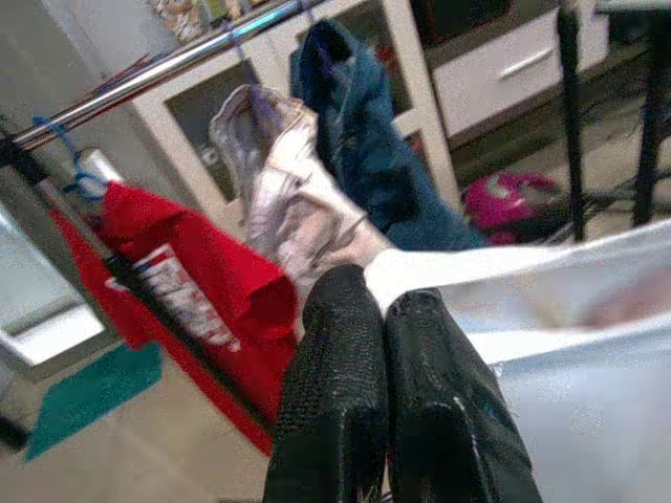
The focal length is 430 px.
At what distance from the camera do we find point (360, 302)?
0.253 feet

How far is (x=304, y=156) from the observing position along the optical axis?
1.441 feet

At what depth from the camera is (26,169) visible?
1.506 feet

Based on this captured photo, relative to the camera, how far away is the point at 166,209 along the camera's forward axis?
440mm

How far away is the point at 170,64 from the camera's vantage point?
44.6 cm

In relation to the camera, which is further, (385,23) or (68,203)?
(385,23)

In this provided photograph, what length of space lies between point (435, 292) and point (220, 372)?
1.934 ft

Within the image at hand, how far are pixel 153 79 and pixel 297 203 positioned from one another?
20.4cm

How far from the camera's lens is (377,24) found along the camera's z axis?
98.4 cm

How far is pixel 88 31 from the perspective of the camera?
1088 mm

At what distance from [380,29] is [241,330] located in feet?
2.65

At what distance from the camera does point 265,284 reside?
0.45 m

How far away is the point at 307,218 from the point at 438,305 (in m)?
0.38

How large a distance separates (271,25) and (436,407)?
1.580 feet

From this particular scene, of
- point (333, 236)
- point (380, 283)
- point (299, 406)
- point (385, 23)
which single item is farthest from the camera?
point (385, 23)

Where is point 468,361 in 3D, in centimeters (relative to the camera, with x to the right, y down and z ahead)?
(2.0, 1.7, 6.7)

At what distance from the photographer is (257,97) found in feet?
1.72

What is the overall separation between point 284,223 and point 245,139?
0.533 ft

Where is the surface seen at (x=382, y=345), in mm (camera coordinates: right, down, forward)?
(7, 15, 71)

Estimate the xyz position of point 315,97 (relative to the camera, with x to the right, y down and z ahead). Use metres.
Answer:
(-0.029, -0.187, 0.515)

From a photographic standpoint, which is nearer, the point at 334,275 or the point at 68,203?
the point at 334,275

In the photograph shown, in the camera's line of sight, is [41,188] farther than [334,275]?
Yes

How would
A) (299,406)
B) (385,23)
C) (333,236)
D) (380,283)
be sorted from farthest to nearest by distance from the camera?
(385,23) > (333,236) > (380,283) > (299,406)
